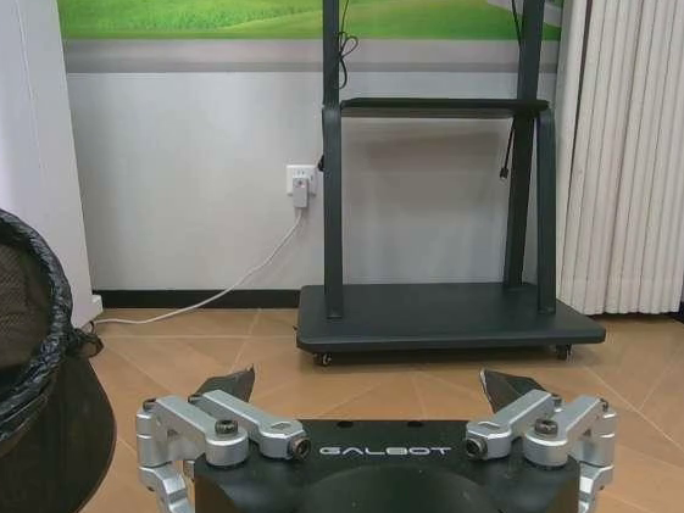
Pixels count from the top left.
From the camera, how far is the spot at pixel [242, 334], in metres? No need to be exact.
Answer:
1.26 m
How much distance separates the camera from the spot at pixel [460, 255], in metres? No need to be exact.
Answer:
1.44 m
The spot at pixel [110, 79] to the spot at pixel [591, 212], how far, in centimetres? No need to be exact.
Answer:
136 cm
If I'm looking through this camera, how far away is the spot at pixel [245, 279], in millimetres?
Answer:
1449 mm
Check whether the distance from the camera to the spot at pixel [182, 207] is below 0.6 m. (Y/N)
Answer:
N
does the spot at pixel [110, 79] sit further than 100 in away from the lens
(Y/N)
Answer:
N
